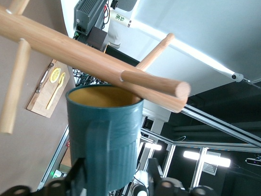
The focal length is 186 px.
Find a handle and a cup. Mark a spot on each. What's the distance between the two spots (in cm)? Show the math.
Handle: at (96, 157), depth ≈ 14.9 cm
Cup: at (103, 138), depth ≈ 15.0 cm
Difference across the image ≈ 1.7 cm
Depth difference = 15.0 - 14.9 = 0.1 cm
Straight-line distance = sqrt(difference across the image^2 + depth difference^2) = sqrt(1.7^2 + 0.1^2) = 1.7 cm
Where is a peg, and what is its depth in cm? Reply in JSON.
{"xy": [153, 82], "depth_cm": 13.8}
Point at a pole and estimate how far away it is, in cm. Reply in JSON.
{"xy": [70, 43], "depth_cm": 16.3}
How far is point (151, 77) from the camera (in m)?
0.14
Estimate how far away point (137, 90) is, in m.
0.17
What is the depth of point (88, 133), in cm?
14.9
